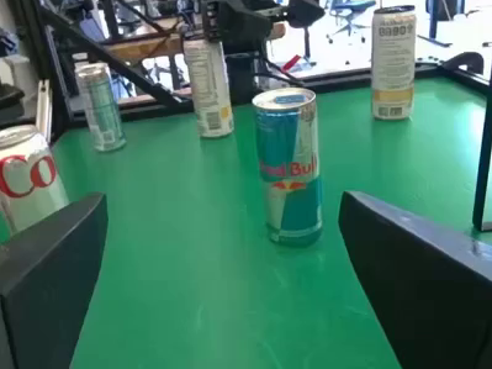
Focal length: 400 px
### Would pushing the silver Diet Coke can @ x=17, y=159 to the left, as seen from the camera, move it toward the blue Red Bull can @ x=286, y=107?
no

### Moving leftward in the image from the silver Diet Coke can @ x=17, y=159, is the gripper heading away from or toward the blue Red Bull can @ x=286, y=107?
away from

